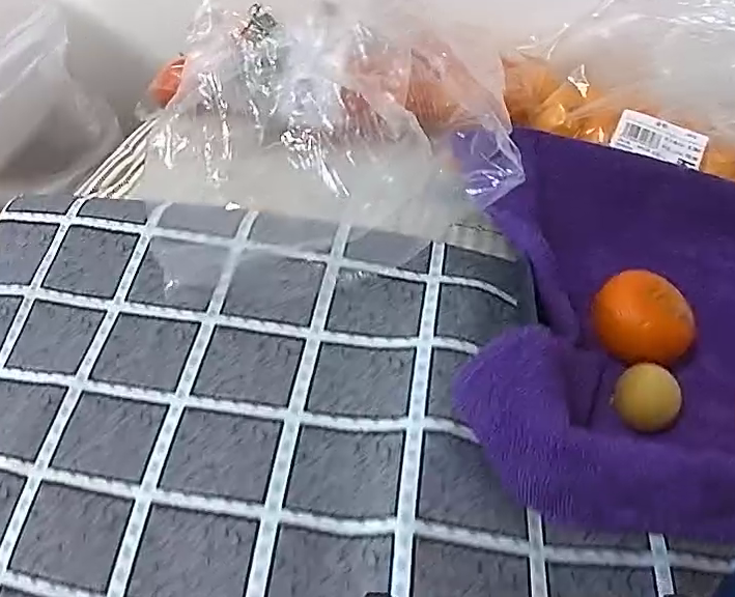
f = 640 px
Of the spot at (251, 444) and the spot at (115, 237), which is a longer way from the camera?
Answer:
the spot at (115, 237)
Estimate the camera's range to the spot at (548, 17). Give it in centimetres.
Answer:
43.0 cm
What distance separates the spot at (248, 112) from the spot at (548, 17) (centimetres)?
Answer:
25.1 cm
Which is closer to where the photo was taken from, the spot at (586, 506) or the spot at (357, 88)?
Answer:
the spot at (586, 506)
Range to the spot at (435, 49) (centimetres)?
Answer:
34.7 cm
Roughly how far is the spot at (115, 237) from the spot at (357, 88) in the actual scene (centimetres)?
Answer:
13.7 cm
